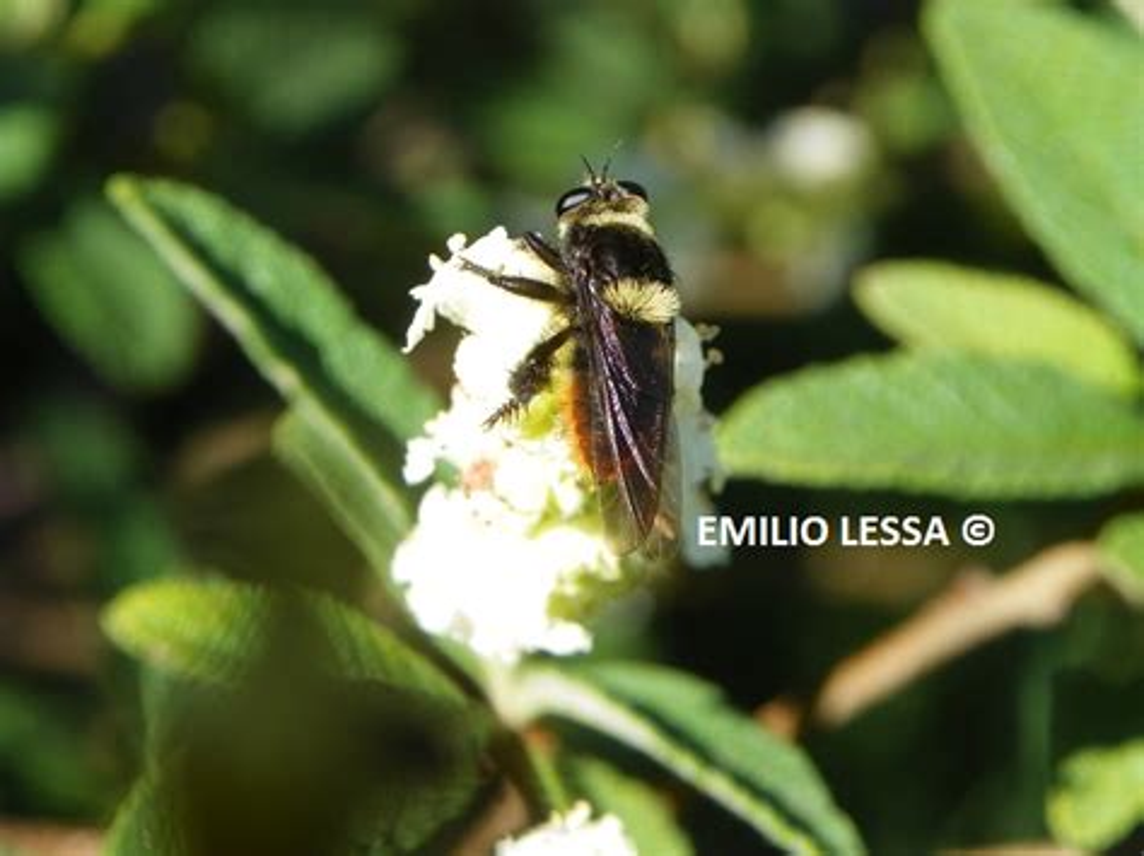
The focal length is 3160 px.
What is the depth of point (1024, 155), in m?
0.201
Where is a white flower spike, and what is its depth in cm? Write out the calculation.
Pixel: (520, 476)
Edges: (500, 230), (529, 649)
Apparent size = sqrt((529 - 500)**2 + (649 - 230)**2) = 420 px
Physical size ~ 2.4 cm
Depth = focal length * physical size / apparent size = 3160 * 2.4 / 420 = 18.1 cm
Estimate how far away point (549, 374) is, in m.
0.182
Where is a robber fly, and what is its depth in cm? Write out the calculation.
Pixel: (609, 353)
Edges: (585, 165), (633, 546)
Apparent size = sqrt((633 - 585)**2 + (546 - 165)**2) = 384 px
Physical size ~ 2.2 cm
Depth = focal length * physical size / apparent size = 3160 * 2.2 / 384 = 18.1 cm
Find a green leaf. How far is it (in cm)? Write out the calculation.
Pixel: (298, 350)
Edges: (167, 182), (409, 519)
Apparent size = sqrt((409 - 167)**2 + (519 - 182)**2) = 415 px
Physical size ~ 2.4 cm
Depth = focal length * physical size / apparent size = 3160 * 2.4 / 415 = 18.3 cm
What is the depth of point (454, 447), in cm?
17.8
